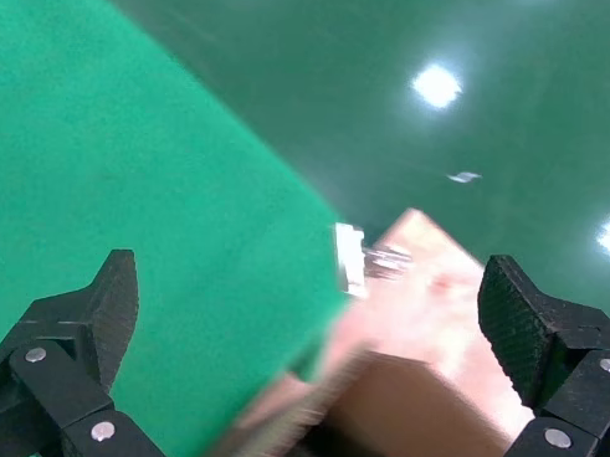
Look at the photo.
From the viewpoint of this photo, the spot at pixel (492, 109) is 22 inches away.
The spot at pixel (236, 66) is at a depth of 22 inches.
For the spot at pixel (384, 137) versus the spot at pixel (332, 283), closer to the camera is the spot at pixel (332, 283).
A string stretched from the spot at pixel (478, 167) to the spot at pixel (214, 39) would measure 12 inches.
